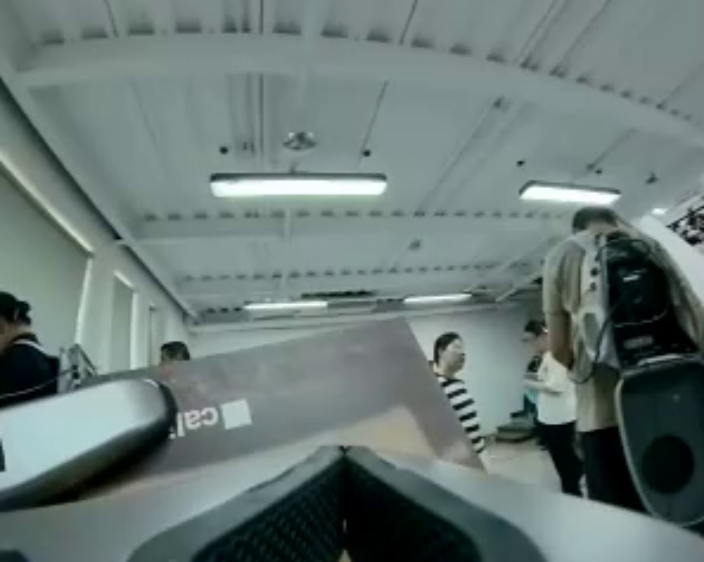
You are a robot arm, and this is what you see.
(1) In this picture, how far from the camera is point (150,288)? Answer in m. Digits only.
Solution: 3.873
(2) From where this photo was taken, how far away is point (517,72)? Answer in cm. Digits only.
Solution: 180.6
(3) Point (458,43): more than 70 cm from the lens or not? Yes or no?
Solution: Yes.
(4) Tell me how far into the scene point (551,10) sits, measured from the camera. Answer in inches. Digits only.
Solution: 56.6
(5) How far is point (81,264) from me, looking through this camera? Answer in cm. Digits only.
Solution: 258.8
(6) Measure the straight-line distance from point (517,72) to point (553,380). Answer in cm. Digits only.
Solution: 220.7
